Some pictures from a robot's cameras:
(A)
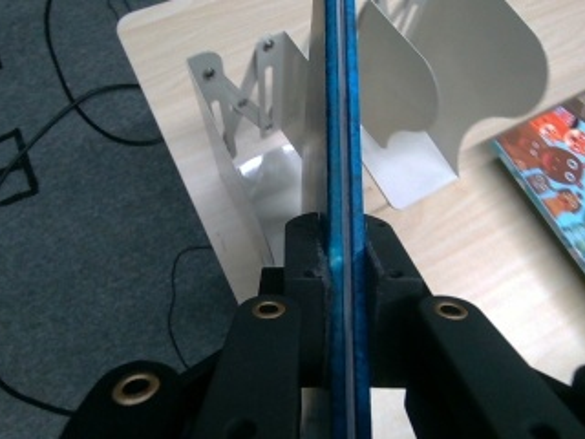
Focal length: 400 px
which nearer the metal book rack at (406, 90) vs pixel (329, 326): pixel (329, 326)
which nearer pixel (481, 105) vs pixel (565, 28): pixel (481, 105)
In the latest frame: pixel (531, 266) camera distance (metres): 0.404
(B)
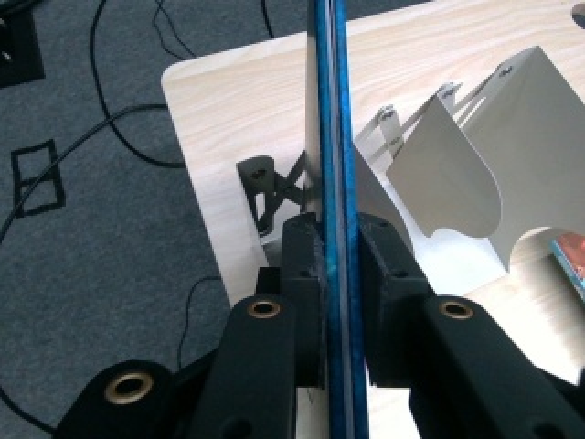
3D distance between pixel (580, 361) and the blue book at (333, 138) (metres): 0.408
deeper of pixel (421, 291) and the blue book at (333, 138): blue book at (333, 138)
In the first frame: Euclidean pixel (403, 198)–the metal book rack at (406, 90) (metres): 0.129
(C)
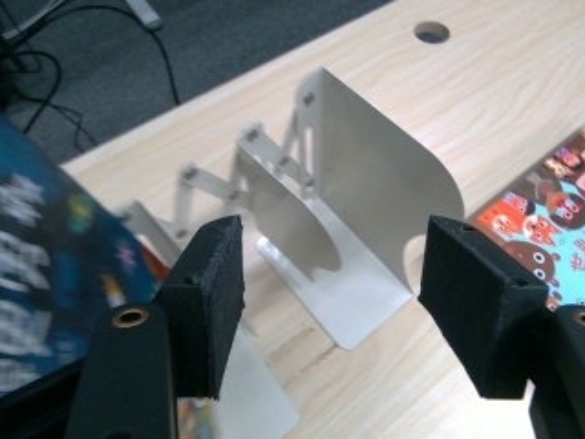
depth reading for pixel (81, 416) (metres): 0.048
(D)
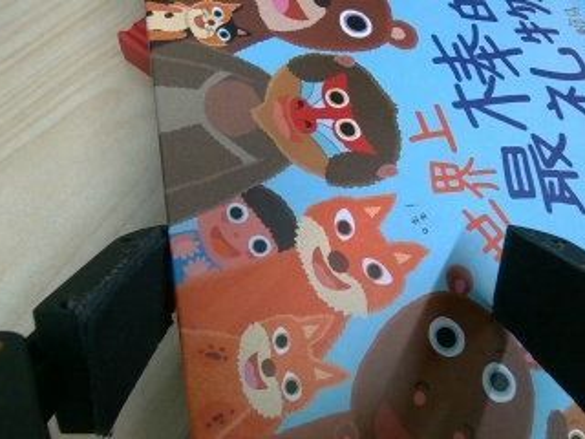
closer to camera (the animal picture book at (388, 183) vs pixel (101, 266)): pixel (101, 266)
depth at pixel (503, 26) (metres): 0.141
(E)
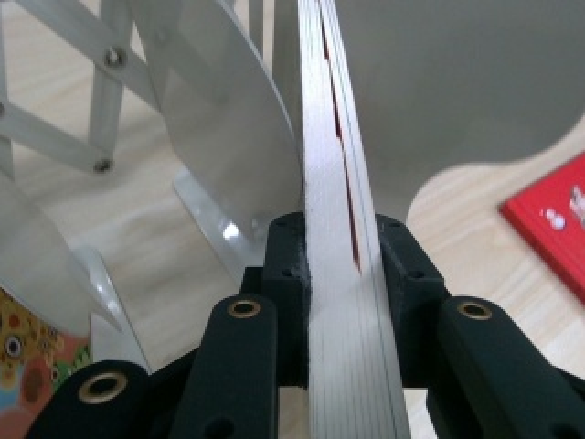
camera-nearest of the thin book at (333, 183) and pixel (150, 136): thin book at (333, 183)
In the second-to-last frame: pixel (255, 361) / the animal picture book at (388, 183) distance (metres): 0.051
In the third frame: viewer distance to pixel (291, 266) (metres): 0.384
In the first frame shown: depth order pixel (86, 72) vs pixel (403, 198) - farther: pixel (86, 72)
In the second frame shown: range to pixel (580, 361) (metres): 0.369
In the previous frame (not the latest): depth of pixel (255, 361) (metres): 0.078
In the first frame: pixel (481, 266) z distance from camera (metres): 0.401
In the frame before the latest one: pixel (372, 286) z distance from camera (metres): 0.087
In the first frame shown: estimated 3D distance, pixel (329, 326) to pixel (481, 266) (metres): 0.371
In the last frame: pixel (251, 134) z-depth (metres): 0.136
